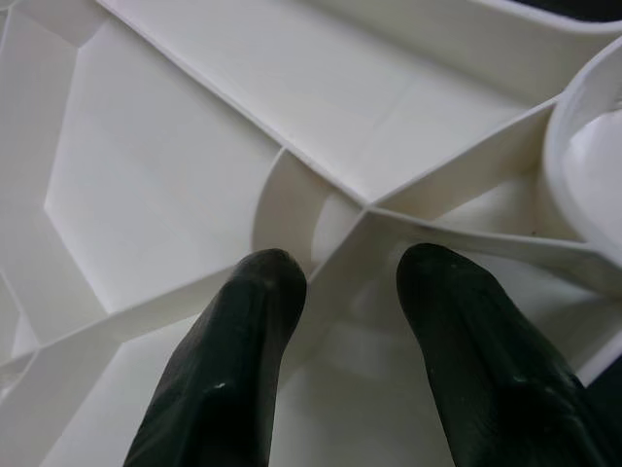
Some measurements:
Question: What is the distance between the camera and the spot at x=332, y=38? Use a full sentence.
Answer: The camera sees the spot at x=332, y=38 at a depth of 5.5in.

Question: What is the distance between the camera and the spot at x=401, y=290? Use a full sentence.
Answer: The camera sees the spot at x=401, y=290 at a depth of 3.7in.

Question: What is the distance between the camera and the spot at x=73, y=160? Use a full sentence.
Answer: The camera sees the spot at x=73, y=160 at a depth of 7.9in.

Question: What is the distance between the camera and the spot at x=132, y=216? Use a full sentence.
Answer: The camera sees the spot at x=132, y=216 at a depth of 6.6in.

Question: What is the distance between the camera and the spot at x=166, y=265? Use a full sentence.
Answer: The camera sees the spot at x=166, y=265 at a depth of 5.9in.

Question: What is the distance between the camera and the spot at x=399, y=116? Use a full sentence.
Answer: The camera sees the spot at x=399, y=116 at a depth of 4.8in.

